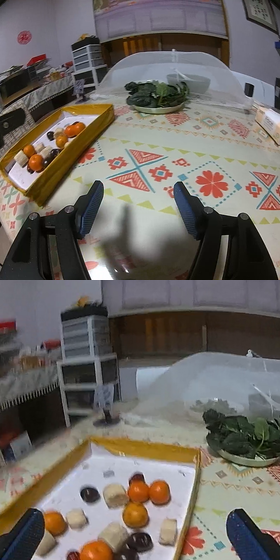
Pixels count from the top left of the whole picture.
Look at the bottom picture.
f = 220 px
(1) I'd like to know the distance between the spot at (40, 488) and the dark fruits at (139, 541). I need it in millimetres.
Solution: 186
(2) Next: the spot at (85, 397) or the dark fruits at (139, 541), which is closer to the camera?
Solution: dark fruits at (139, 541)
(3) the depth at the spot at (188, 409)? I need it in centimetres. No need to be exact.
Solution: 63
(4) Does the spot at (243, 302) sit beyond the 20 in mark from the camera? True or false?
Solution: True.
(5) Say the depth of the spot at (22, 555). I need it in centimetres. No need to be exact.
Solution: 7
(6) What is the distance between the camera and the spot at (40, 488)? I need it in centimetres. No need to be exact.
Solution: 31
